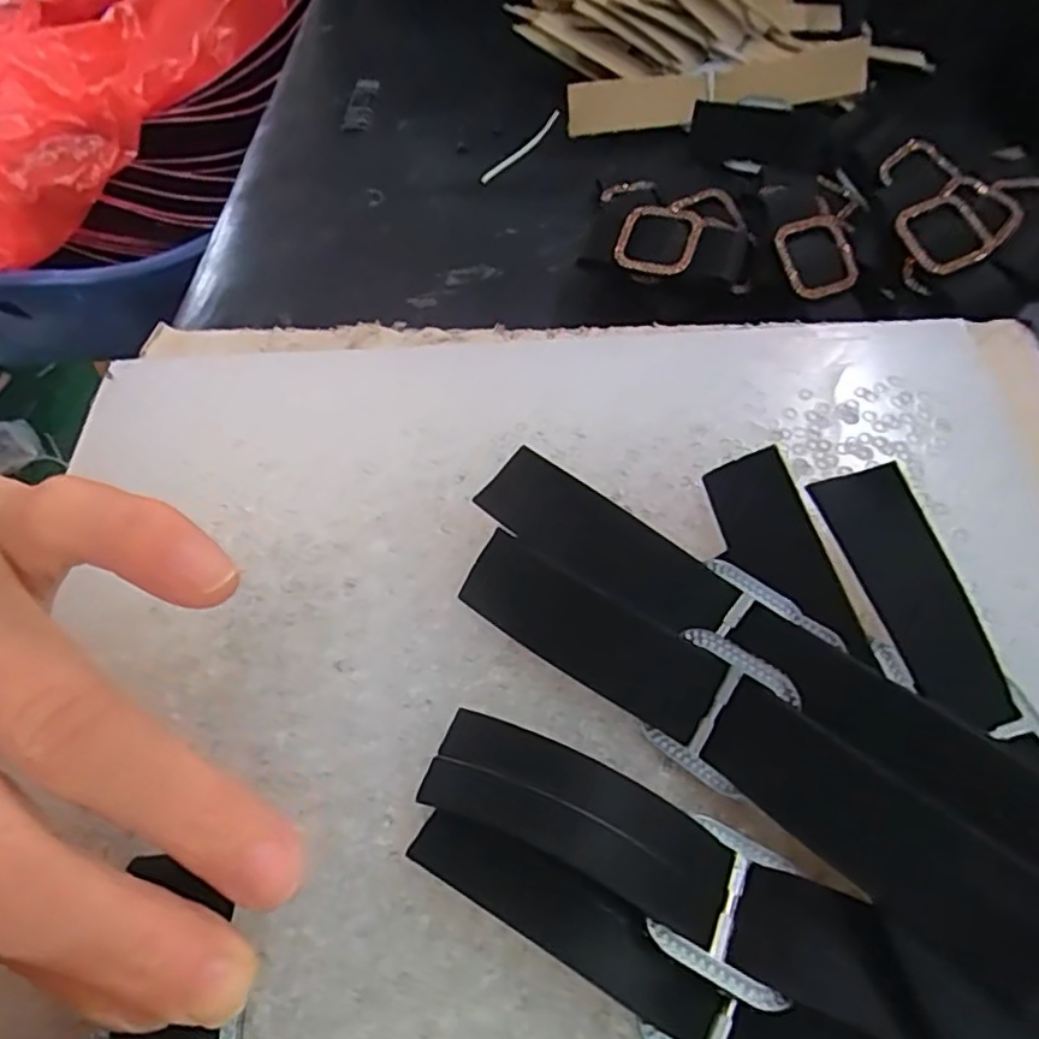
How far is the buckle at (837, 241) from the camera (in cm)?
25.5
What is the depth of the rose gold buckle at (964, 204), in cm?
25.8
